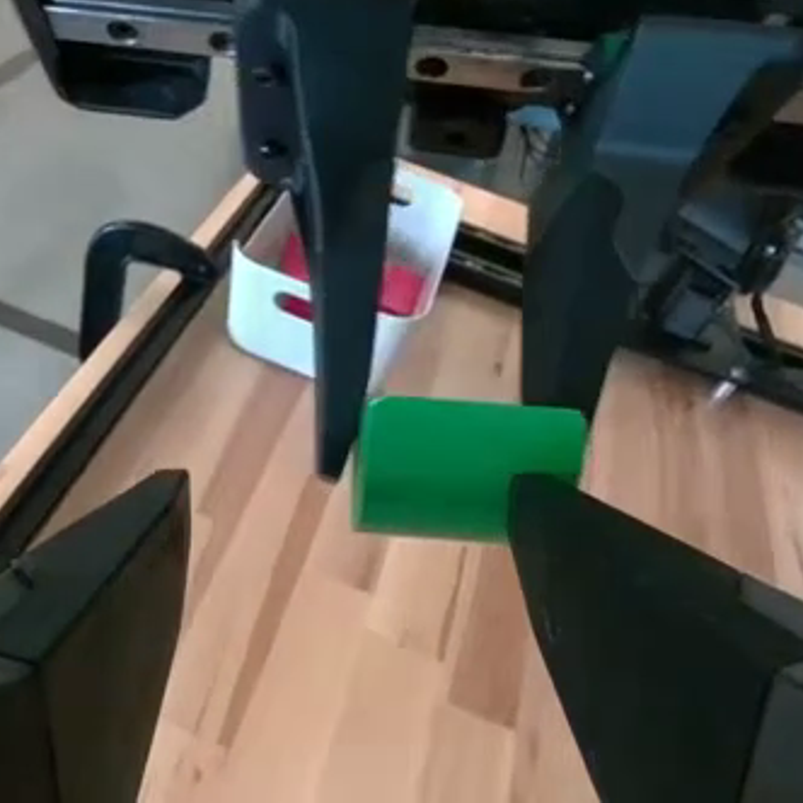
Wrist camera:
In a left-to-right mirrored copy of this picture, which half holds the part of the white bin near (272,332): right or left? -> right
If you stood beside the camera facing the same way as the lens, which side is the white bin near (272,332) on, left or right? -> left
